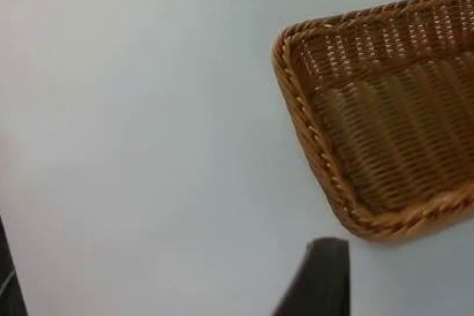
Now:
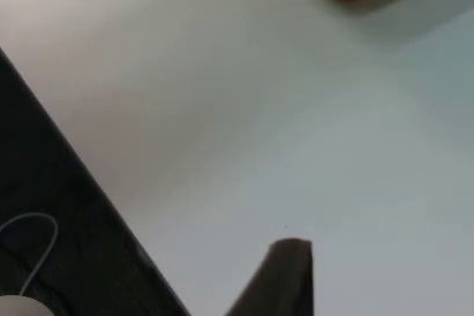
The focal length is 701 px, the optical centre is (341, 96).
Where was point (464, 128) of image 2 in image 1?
out of view
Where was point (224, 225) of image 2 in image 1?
out of view
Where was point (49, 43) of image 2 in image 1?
[42, 206]
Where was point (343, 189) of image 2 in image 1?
out of view
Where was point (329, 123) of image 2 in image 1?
out of view
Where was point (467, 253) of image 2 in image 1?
out of view
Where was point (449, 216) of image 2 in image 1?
out of view
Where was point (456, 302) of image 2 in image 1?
out of view
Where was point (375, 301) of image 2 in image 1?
out of view
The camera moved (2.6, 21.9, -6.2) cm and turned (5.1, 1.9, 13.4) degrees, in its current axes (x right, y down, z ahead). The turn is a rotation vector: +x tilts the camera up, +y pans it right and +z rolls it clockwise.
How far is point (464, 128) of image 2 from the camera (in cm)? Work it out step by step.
Same point in image 1: out of view, so can't triangulate
Depth by eye ≈ 49.6 cm
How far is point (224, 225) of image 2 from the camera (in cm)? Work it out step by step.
Same point in image 1: out of view, so can't triangulate
Depth by eye ≈ 44.9 cm
